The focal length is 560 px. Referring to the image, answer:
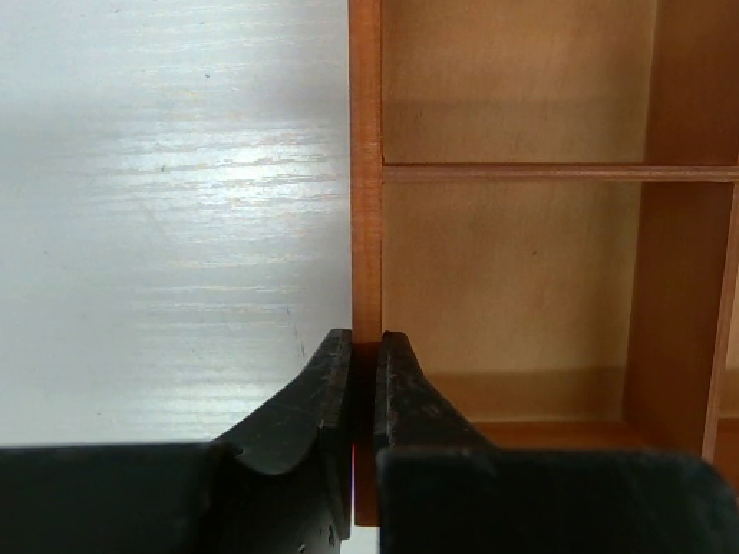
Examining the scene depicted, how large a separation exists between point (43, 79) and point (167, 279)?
6.8 cm

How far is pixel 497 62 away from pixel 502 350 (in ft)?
0.285

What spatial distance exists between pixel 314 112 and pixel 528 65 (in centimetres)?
6.4

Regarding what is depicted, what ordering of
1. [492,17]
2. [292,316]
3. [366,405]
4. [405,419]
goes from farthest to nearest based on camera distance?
[292,316]
[492,17]
[366,405]
[405,419]

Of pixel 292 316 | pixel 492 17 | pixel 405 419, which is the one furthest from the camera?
pixel 292 316

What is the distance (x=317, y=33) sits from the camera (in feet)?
0.534

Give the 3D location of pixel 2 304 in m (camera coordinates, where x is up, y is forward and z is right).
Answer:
(-0.009, 0.180, -0.116)

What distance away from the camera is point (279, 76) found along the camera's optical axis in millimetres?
165

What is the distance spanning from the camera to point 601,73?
160 millimetres

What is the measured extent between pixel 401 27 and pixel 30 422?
17.1 cm

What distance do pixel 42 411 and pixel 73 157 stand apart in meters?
0.083

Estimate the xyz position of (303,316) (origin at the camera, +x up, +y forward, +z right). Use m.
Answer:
(-0.012, 0.179, -0.021)

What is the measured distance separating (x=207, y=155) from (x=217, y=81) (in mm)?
22

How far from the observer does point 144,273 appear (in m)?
0.177

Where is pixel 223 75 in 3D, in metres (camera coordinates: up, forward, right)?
(0.059, 0.166, -0.043)

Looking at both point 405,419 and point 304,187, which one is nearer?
point 405,419

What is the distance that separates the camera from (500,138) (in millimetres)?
164

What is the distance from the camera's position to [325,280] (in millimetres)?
177

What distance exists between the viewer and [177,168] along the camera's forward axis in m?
0.171

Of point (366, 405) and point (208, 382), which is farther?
point (208, 382)

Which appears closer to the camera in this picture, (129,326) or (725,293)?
(725,293)

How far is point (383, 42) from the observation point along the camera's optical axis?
158 mm

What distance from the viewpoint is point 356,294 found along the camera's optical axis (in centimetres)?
12.8
